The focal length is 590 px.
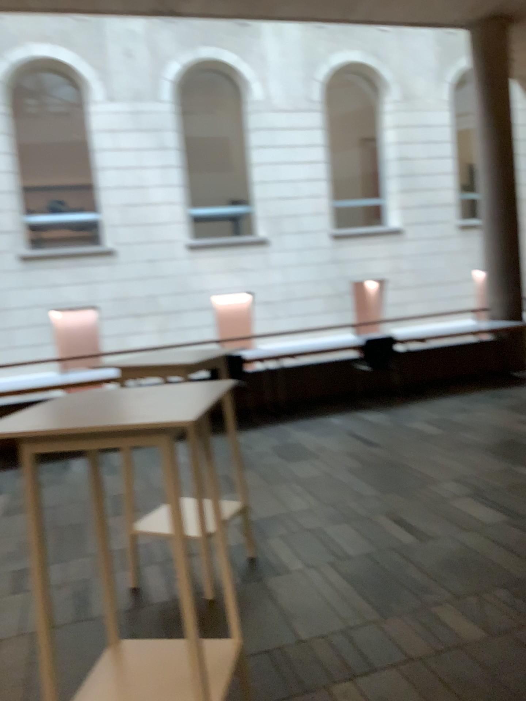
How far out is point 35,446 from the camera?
151cm

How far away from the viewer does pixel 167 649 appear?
200 cm

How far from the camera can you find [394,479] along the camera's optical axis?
168 inches

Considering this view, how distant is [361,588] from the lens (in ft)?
9.25

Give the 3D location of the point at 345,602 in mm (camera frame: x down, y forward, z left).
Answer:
(1167, 2717, -372)

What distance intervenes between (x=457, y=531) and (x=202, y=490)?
1958 mm

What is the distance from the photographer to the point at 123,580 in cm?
307

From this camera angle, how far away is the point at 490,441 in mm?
4941

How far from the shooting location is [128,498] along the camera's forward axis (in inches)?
97.4

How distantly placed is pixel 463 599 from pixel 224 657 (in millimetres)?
1253

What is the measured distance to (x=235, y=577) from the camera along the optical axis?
304cm

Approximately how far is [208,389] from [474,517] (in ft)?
7.82

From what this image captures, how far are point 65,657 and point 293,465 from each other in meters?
2.62

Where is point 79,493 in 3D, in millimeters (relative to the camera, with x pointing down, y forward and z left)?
(1093, 4477, 1397)

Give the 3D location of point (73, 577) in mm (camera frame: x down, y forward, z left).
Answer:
(1245, 3211, 1031)

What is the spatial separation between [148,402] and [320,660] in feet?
4.42

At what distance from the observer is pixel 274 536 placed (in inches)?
137
